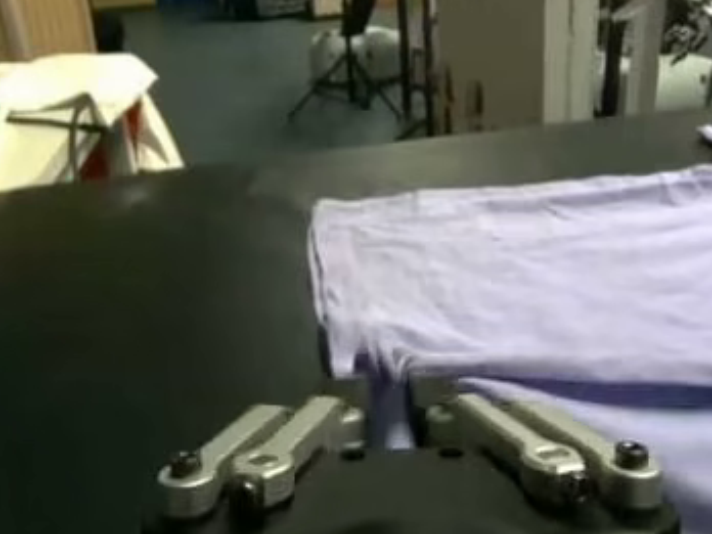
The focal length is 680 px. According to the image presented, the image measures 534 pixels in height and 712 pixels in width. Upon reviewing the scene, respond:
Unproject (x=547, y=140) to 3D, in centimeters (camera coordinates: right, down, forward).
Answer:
(16.3, -10.8, 56.6)

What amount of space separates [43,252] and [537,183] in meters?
0.352

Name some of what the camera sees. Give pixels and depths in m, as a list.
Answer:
- shirt (688, 267): 0.376 m

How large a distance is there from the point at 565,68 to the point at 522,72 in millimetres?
114

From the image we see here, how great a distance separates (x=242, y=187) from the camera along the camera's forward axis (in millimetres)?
528

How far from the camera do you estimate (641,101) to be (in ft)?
5.126

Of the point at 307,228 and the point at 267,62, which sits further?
the point at 267,62

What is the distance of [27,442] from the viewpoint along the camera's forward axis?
30.0 cm

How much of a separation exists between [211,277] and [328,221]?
0.087m

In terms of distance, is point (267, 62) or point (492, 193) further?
point (267, 62)

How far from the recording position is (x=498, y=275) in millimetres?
382

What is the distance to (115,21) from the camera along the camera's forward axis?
4.753 metres

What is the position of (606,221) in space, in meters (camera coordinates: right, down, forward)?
(0.160, -0.029, 0.426)

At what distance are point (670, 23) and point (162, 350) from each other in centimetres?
239.8

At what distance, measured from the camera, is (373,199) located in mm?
481

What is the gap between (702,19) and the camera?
2060mm

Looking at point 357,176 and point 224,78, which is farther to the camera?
point 224,78

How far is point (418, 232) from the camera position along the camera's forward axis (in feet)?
1.421
